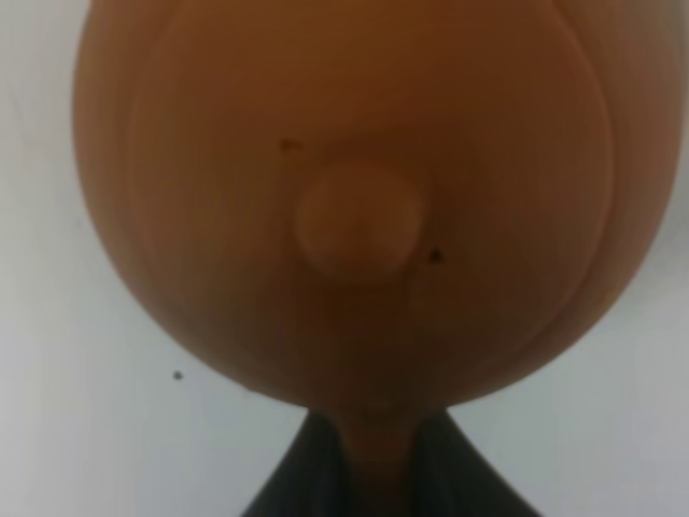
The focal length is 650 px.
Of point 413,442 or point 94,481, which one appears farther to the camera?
point 94,481

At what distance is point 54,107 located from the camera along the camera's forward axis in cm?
15.5

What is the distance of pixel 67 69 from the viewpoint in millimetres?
151

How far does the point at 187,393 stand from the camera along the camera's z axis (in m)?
0.177

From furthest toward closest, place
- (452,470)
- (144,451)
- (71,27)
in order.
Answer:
(144,451)
(71,27)
(452,470)

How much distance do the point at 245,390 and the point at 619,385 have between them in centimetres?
9.2

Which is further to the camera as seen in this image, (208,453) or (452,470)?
(208,453)

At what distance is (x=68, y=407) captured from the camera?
18.8 cm

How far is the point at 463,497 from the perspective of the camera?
0.082m

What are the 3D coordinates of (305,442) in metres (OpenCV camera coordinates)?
(-0.006, 0.027, 0.099)

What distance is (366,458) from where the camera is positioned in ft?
0.331

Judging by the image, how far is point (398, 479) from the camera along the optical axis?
10.2 cm

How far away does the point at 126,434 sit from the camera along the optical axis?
0.187 meters

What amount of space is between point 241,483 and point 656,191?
5.11 inches

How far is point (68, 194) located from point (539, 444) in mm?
130

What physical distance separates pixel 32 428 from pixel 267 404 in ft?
0.244

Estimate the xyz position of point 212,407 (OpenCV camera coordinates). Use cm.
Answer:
(-3.6, 4.0, 17.7)
